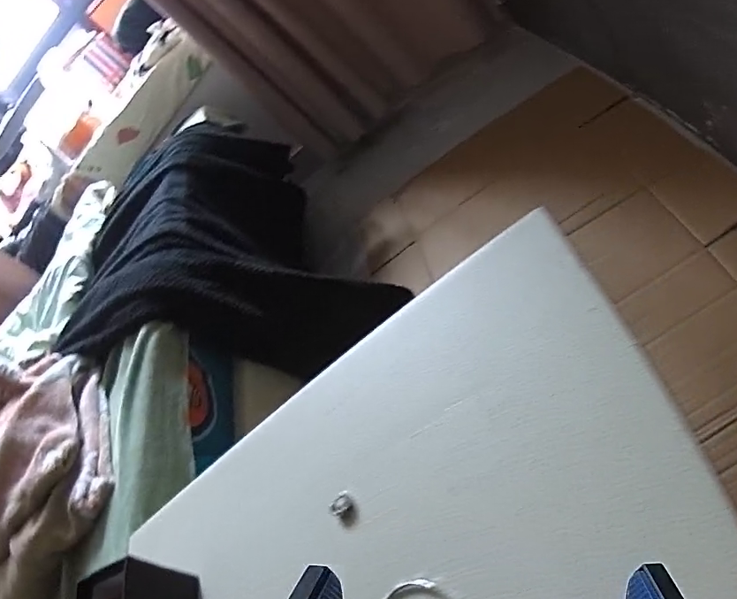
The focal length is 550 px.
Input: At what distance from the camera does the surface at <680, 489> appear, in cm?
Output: 16.1 cm from the camera.
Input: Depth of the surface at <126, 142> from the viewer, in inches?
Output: I'd say 62.5 in.
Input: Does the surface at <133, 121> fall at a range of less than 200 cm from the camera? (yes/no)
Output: yes
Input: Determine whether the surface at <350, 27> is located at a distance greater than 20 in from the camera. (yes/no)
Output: yes
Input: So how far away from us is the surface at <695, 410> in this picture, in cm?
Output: The depth is 57.3 cm.
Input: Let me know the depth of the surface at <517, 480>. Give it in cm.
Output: Around 21.3 cm.
